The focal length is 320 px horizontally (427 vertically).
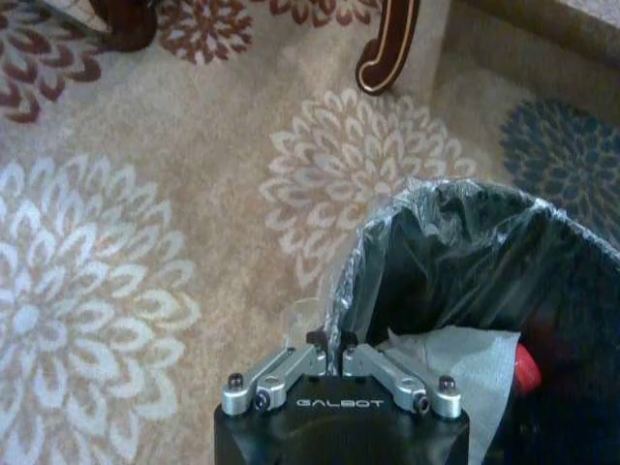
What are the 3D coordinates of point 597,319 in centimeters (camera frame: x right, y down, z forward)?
(19.1, 4.4, 21.1)

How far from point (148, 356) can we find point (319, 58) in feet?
1.886

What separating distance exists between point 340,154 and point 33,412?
1.789ft

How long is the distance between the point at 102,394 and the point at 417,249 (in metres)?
0.425

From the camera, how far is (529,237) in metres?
0.221

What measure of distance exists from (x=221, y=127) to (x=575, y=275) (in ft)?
1.848

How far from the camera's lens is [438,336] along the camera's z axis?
26.1cm

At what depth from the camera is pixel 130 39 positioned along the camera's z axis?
24.91 inches

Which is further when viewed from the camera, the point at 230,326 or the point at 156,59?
the point at 156,59

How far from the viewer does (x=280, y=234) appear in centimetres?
53.4

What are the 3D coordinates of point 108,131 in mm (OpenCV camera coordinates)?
(-378, -139, 571)

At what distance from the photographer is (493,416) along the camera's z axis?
0.241 m

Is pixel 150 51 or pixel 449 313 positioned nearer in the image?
pixel 449 313

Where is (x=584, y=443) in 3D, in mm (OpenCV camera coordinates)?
(196, 115, 226)

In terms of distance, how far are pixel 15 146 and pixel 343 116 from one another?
589 millimetres

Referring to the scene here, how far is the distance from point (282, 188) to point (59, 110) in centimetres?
42.5

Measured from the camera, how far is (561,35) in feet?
2.972

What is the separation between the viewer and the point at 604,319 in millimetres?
212

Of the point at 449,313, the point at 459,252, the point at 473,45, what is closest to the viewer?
the point at 459,252

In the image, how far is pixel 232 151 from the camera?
0.590m

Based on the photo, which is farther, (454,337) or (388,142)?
(388,142)

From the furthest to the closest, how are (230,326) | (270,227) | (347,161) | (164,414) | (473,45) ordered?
1. (473,45)
2. (347,161)
3. (270,227)
4. (230,326)
5. (164,414)

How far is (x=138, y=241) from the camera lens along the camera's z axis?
0.495m
